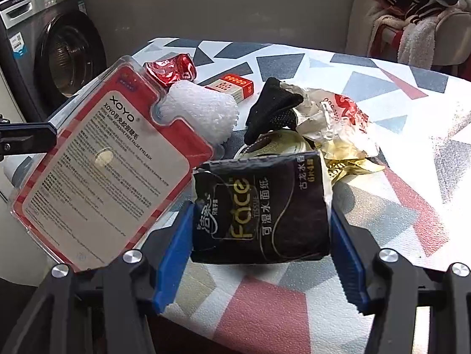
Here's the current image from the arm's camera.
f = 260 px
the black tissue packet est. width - 5.7 cm
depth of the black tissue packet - 10.8 cm
